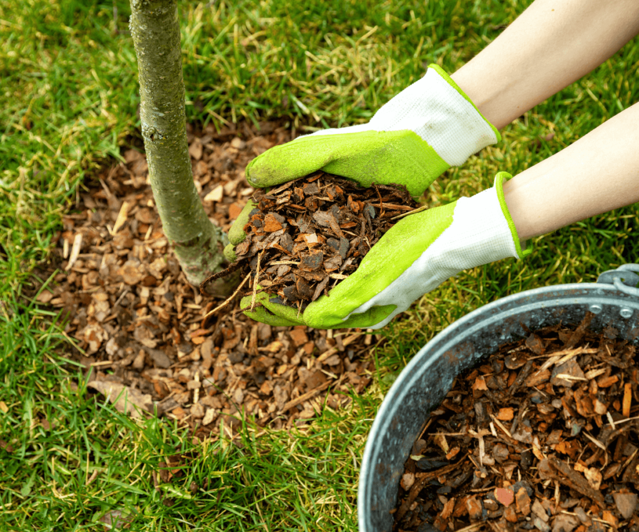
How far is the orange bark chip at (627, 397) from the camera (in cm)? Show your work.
Edges: (628, 382), (625, 416)
True size ≈ 2.7 cm
Apparent size = √((628 - 625)² + (416 - 382)²) = 34 px
Focal length ≈ 1340 px
Distance from the camera = focal length · true size / apparent size = 1340 · 2.7 / 34 = 106.4 cm
